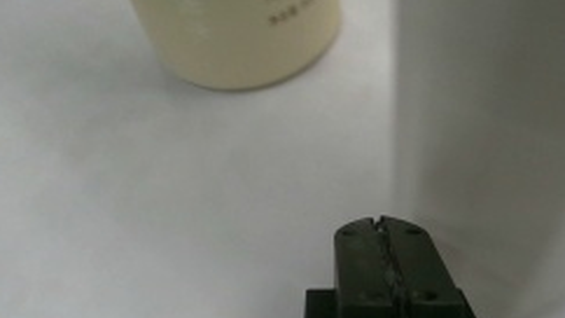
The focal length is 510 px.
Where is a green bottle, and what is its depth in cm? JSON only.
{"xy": [236, 10], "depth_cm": 16.4}
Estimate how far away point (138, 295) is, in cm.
15.3
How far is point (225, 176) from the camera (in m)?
0.174
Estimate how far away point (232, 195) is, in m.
0.169
